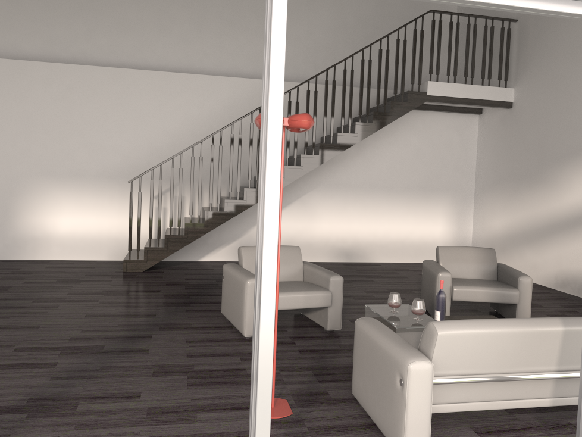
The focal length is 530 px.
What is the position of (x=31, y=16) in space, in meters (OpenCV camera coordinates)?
(-4.31, -3.35, 8.71)

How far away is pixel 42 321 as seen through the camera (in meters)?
4.92

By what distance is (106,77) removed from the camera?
26.5 feet

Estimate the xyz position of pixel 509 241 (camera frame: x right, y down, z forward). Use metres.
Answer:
(3.51, 0.37, 8.48)

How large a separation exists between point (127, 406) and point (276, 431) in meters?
0.93

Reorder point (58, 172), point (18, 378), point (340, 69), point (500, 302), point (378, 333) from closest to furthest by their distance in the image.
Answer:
point (378, 333)
point (18, 378)
point (500, 302)
point (58, 172)
point (340, 69)

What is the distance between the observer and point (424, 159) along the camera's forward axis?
9256mm

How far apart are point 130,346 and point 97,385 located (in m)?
0.81

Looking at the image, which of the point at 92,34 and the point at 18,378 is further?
the point at 92,34

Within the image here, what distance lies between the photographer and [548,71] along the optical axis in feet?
24.9

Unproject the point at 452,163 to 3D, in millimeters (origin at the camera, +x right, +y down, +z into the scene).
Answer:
(2887, -984, 9368)

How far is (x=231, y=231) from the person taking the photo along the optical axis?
28.5 ft

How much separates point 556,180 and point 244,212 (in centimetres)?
473

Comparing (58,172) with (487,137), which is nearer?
(58,172)

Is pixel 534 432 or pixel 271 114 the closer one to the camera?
pixel 271 114

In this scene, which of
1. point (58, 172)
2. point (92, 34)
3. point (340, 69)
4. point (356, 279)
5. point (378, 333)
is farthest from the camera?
point (340, 69)

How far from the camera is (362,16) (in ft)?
32.3

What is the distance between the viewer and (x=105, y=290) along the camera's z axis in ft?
20.5

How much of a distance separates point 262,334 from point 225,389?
1.75 metres

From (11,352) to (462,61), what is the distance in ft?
29.4

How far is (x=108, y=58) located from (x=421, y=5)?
5.93m

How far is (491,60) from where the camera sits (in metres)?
8.29

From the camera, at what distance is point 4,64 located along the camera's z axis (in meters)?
7.79
